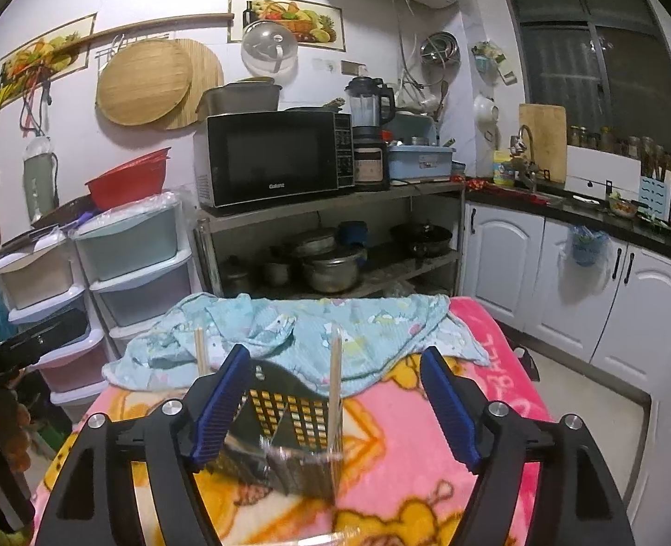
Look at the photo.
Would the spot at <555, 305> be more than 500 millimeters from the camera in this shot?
Yep.
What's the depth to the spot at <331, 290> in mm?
1022 millimeters.
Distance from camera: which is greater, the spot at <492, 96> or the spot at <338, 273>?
The spot at <492, 96>.
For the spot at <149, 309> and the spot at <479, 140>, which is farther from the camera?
The spot at <479, 140>.
